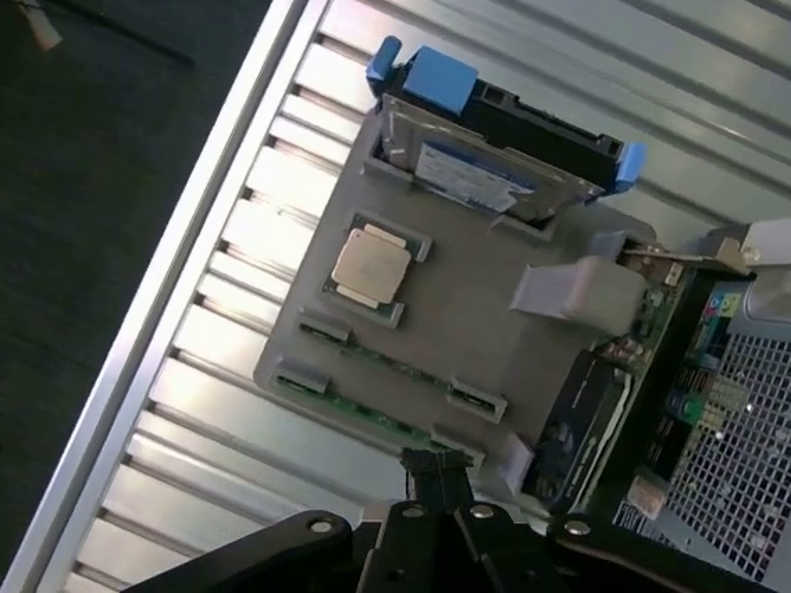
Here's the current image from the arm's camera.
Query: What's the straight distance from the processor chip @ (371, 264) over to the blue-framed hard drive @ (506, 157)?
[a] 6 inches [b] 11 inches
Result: [a]
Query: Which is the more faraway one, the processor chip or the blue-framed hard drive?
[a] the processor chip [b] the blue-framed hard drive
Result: [a]
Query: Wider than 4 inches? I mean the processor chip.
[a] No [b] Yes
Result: [a]
